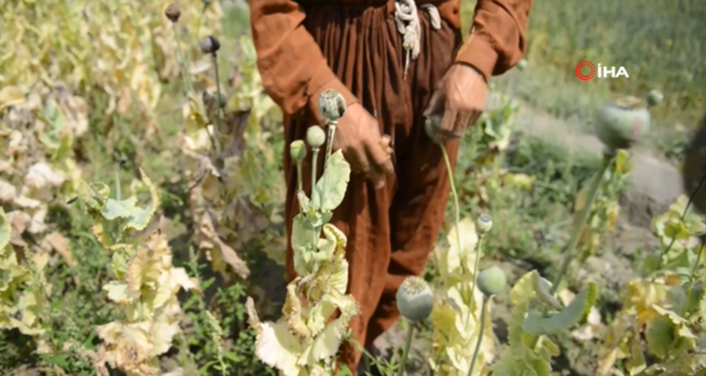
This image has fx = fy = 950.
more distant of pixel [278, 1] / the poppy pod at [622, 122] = pixel [278, 1]
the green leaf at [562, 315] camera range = 95.5 centimeters
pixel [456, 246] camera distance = 128.8 centimeters
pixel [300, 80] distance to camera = 113.7 centimeters
